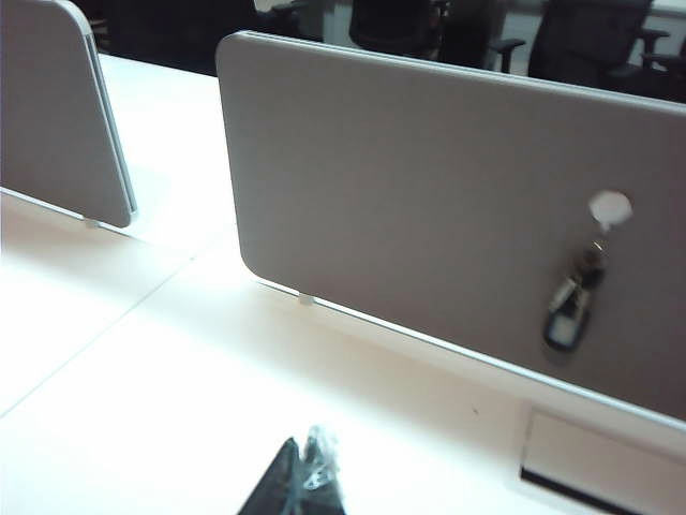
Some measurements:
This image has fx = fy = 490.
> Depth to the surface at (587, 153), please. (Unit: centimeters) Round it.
41 centimetres
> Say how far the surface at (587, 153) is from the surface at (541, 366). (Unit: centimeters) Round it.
26 centimetres
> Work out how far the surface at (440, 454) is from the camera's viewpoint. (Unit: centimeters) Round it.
51 centimetres
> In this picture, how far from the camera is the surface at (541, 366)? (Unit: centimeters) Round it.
56 centimetres
